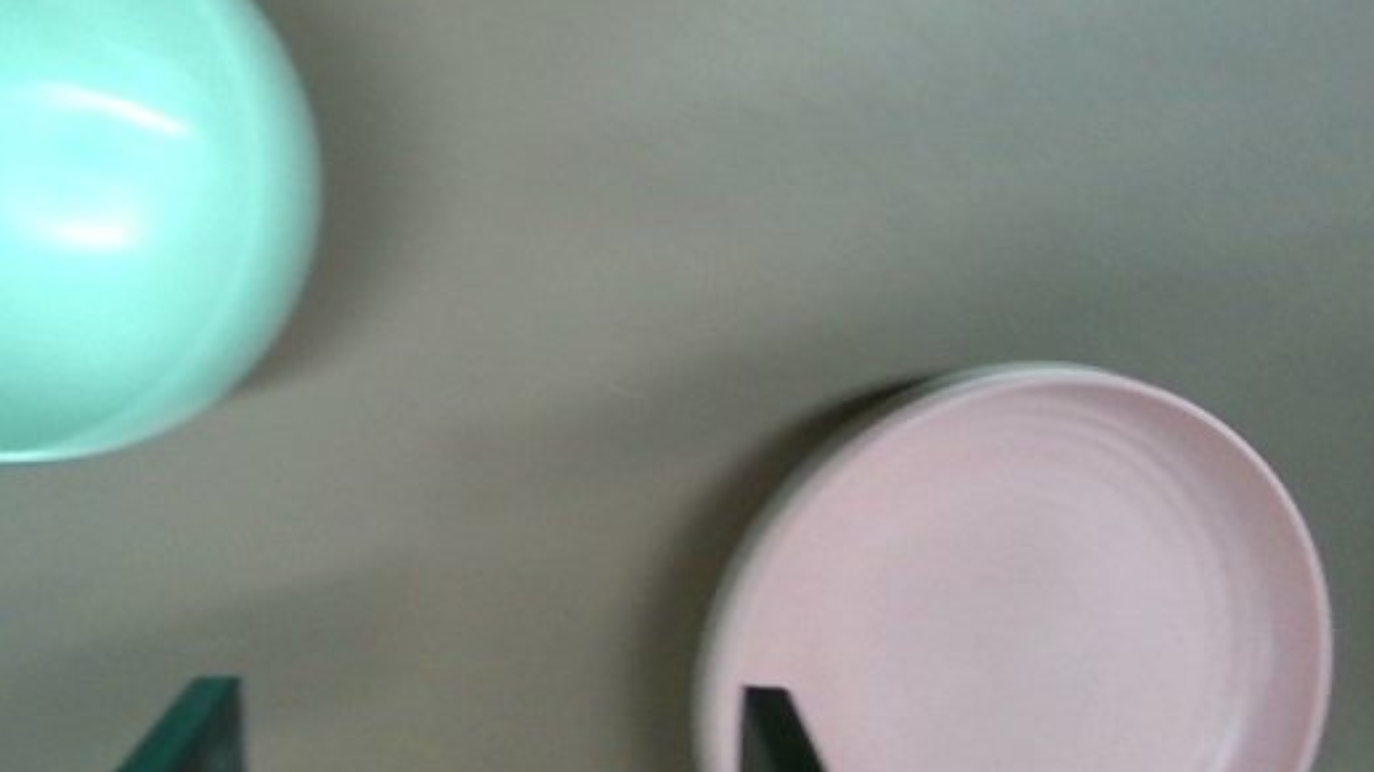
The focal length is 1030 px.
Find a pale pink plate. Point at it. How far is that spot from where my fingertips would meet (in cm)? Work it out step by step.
Where the fingertips would meet: at (490, 755), depth: about 16.4 cm
Pale pink plate: at (1033, 600), depth: about 31.7 cm
Ahead = object depth - fingertip depth = 31.7 - 16.4 = 15.3 cm
Right of the fingertips: about 15.9 cm
Down from the fingertips: about 1.0 cm
Total distance = sqrt(ahead^2 + right^2 + down^2) = sqrt(15.3^2 + 15.9^2 + 1.0^2) = 22.1 cm
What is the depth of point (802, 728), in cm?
14.0
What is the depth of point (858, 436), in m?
0.295
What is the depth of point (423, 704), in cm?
31.1
